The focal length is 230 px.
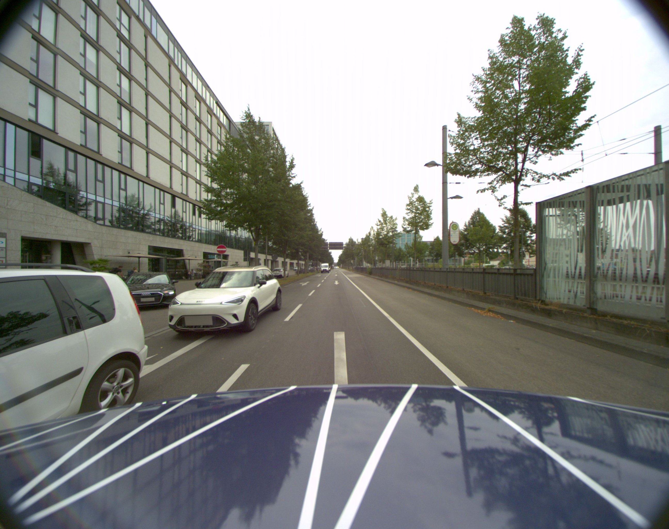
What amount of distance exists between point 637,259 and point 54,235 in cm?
2692

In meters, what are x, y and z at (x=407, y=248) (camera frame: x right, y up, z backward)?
(17.32, 4.49, -56.83)

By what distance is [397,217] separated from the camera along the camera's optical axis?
1068 inches

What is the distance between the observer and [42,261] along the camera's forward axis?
55.2ft

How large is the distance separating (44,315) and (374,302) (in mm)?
9566

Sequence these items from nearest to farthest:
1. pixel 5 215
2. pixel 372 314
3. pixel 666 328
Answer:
pixel 666 328 < pixel 372 314 < pixel 5 215

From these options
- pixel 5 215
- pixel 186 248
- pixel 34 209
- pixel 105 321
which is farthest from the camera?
pixel 186 248

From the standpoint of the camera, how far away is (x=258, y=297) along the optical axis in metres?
6.43

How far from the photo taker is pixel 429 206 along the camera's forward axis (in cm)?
1638

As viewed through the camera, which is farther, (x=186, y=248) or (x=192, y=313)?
(x=186, y=248)

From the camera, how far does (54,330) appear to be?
2.11 meters

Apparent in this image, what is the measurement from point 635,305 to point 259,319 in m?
7.88

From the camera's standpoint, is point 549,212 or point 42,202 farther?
point 42,202

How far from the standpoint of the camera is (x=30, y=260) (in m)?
15.8

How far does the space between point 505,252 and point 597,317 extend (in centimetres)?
4094

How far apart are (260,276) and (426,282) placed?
1006 cm

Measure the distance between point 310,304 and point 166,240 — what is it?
2414cm

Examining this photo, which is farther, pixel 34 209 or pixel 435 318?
pixel 34 209

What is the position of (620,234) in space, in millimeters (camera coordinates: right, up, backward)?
(5292, 613, -4370)

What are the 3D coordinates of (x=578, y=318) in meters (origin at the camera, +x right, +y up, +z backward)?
(5.48, -1.14, -5.29)

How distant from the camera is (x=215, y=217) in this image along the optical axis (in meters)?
18.1

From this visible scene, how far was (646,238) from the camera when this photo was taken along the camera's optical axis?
397 cm

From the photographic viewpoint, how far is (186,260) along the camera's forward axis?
29.8 meters
